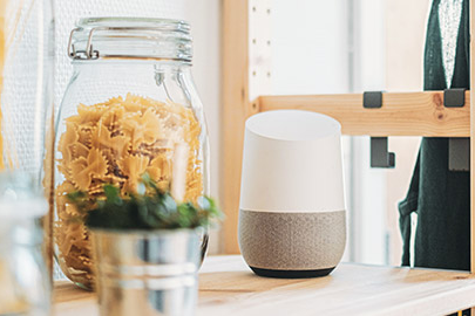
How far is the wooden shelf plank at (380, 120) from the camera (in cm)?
129.7
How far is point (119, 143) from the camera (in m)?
1.089
